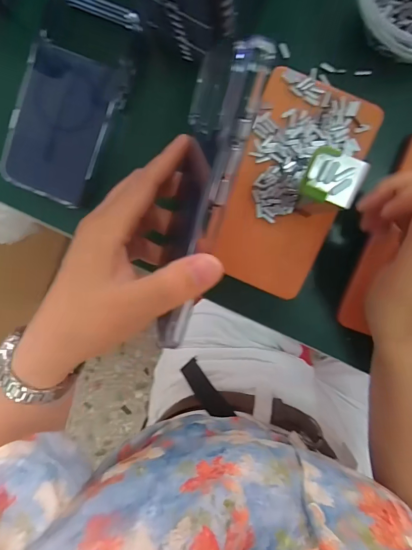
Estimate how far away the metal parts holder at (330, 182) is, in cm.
19.3
